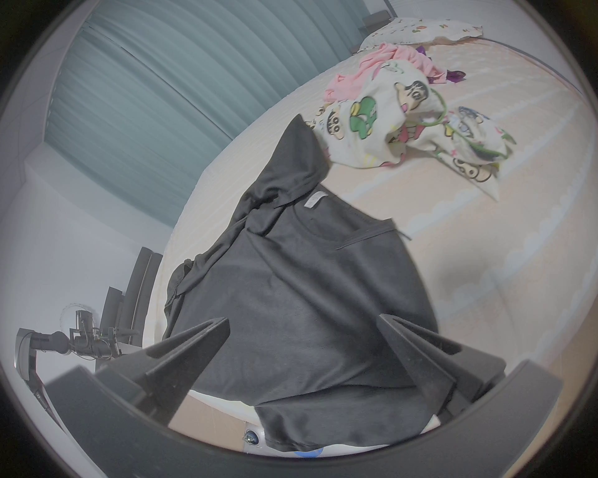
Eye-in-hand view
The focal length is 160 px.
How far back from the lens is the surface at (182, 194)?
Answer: 173.4 cm
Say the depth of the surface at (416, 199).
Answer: 14.1 cm
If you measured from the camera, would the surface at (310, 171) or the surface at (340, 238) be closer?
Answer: the surface at (340, 238)
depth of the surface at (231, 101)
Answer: 106.2 cm
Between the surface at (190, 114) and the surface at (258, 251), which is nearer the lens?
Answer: the surface at (258, 251)
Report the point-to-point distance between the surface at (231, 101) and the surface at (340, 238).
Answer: 160.9 cm
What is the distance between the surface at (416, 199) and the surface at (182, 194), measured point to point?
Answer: 231.1 cm
